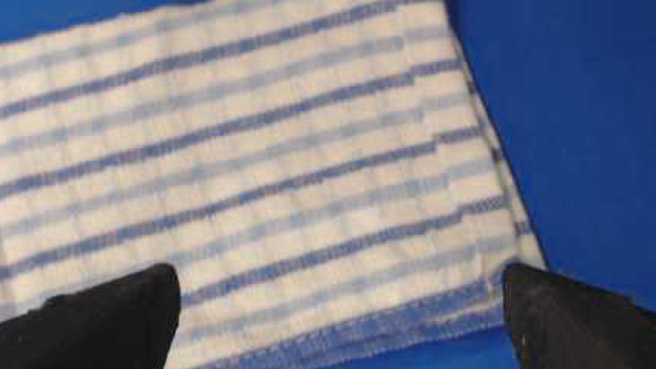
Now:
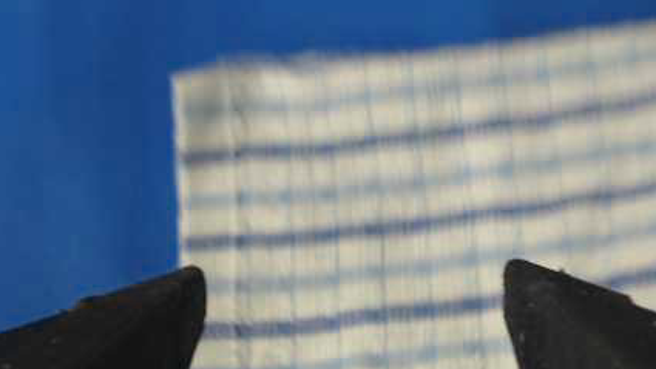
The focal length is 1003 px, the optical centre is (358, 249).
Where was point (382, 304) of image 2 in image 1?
out of view
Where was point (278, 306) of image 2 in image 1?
out of view
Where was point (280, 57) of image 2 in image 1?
out of view
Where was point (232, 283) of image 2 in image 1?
out of view
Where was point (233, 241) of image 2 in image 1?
out of view
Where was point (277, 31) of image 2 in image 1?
out of view
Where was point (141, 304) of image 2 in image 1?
on the gripper
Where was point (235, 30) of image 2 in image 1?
out of view
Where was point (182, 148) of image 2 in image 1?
out of view
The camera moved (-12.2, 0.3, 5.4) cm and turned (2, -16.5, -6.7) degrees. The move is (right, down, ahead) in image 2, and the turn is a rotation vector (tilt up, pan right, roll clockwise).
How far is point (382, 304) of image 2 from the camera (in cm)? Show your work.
Same point in image 1: out of view, so can't triangulate
Depth by eye ≈ 28.0 cm
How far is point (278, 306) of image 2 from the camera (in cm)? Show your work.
Same point in image 1: out of view, so can't triangulate
Depth by eye ≈ 28.5 cm
